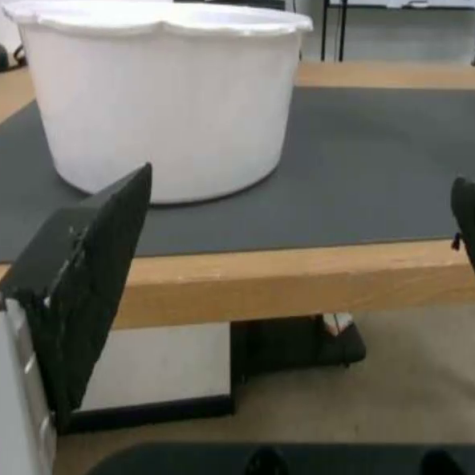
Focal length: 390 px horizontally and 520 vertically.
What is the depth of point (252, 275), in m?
0.227
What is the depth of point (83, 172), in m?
0.271
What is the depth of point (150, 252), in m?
0.235
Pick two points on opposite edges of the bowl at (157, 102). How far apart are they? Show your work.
Actual size ≈ 17.9 cm
Opposite edges: (37, 100), (289, 106)
Size in the image = sqrt((289 - 37)^2 + (106 - 100)^2) = 252 px
